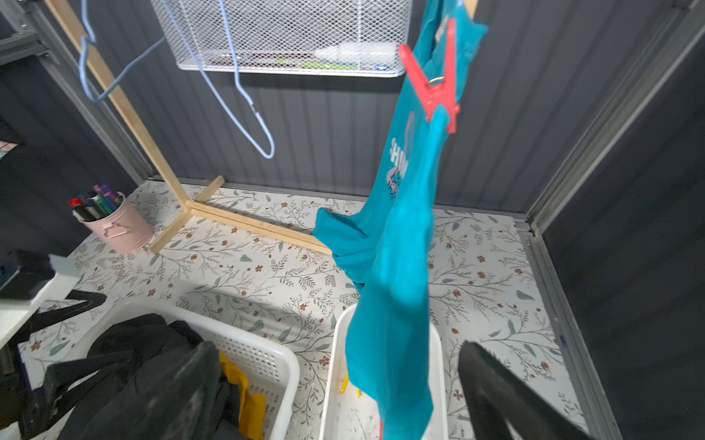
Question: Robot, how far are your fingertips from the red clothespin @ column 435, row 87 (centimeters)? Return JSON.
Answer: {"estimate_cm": 13.9}

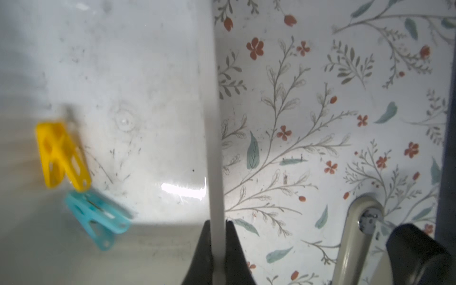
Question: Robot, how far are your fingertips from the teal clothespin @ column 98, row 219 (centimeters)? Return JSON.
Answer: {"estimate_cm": 11.3}

